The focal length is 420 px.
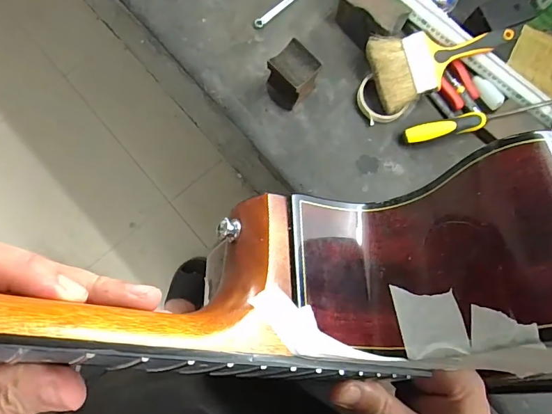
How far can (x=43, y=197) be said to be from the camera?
152.9 cm

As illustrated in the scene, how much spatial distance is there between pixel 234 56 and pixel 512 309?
2.115 feet

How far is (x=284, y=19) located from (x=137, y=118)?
3.142 ft

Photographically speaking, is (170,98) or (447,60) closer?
(447,60)

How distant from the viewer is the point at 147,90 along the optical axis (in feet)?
4.987

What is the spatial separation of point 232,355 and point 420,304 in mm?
108

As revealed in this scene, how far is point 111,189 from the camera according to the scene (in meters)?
1.539

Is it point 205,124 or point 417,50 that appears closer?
point 417,50

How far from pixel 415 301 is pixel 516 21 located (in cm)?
68.5

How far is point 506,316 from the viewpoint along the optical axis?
190 millimetres

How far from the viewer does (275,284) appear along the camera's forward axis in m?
0.223

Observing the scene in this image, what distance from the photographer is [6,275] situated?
172mm

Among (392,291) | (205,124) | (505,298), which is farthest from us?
(205,124)

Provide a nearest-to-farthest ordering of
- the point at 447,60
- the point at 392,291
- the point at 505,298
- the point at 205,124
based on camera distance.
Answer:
1. the point at 505,298
2. the point at 392,291
3. the point at 447,60
4. the point at 205,124

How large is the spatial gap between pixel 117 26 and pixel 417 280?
157.0 centimetres

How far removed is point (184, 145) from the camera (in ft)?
4.976

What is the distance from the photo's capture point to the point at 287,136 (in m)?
0.708

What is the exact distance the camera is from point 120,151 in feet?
5.061

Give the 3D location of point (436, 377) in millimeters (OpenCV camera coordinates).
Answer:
(97, 104, 263)

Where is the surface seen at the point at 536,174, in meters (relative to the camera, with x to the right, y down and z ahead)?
(0.119, -0.015, 0.198)

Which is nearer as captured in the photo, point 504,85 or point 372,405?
point 372,405

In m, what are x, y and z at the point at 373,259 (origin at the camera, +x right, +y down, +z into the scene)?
(0.058, 0.031, 0.257)

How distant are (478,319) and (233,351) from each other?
11.7 centimetres
